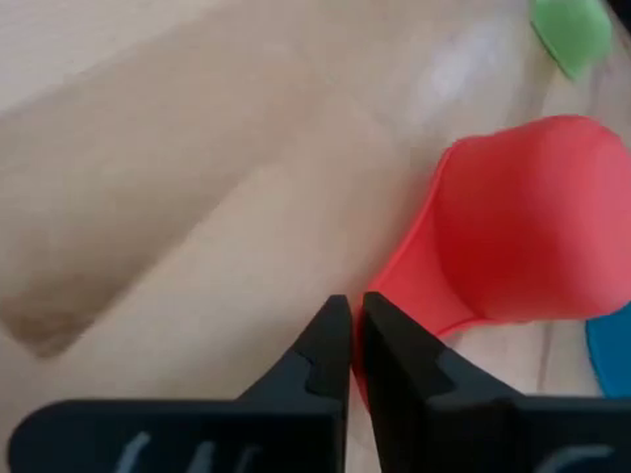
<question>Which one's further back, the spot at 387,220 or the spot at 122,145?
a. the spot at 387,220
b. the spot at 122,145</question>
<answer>a.</answer>
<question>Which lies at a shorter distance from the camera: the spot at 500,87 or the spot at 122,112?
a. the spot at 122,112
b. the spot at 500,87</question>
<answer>a.</answer>
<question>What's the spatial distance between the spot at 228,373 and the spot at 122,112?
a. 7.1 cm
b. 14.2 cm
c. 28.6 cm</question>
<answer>a.</answer>
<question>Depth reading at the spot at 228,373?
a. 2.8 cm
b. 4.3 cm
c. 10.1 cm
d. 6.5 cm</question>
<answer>c.</answer>
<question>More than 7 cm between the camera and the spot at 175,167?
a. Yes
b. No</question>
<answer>a.</answer>
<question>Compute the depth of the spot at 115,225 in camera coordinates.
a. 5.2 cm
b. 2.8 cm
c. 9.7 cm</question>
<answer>c.</answer>
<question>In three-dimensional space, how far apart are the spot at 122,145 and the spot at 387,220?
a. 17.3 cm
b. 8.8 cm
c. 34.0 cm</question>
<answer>b.</answer>
